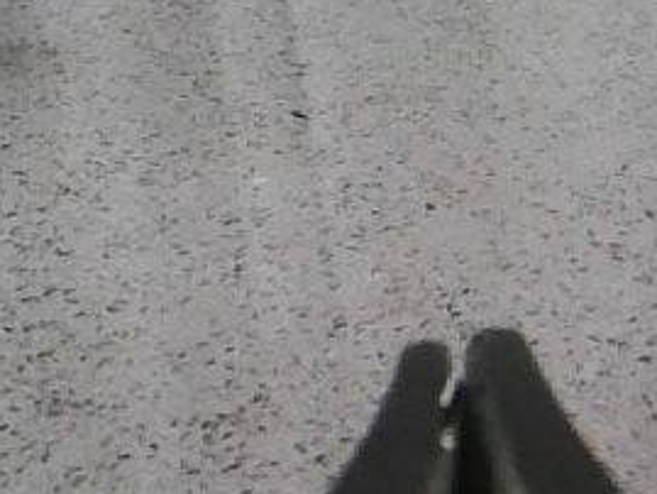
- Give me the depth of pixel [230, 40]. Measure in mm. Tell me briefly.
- In camera coordinates, pixel [230, 40] has a depth of 369 millimeters.
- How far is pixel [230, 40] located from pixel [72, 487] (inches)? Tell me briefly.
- distance from pixel [230, 40] to pixel [72, 487] is roughly 7.1 inches
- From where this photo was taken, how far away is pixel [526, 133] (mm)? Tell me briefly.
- The camera is separated from pixel [526, 133] by 315 millimeters.
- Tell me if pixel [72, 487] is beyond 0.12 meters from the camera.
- Yes.
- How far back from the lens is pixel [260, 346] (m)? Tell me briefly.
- Looking through the camera, pixel [260, 346] is about 0.249 meters away.
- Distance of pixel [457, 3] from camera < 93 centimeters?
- Yes.
